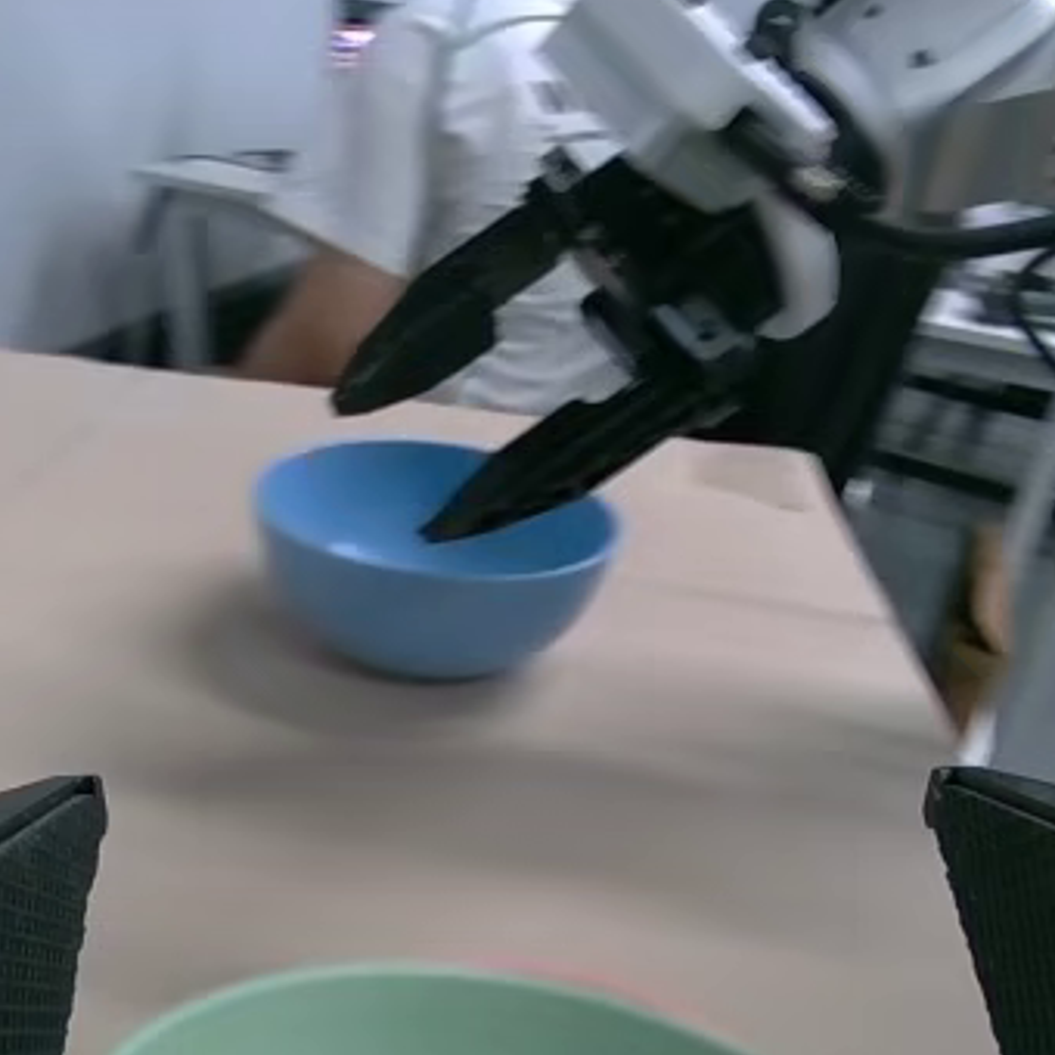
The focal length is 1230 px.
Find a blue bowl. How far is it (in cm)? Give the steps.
Location: (361, 591)
Edge pixels: (268, 560), (606, 560)
Size in the image = 606 - 268 = 338 px
Real size ~ 11.0 cm
Depth = focal length * real size / size in the image = 1230 * 11.0 / 338 = 40.0 cm
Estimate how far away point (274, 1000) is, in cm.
22.4
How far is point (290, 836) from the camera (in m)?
0.348
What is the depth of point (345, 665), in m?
0.435
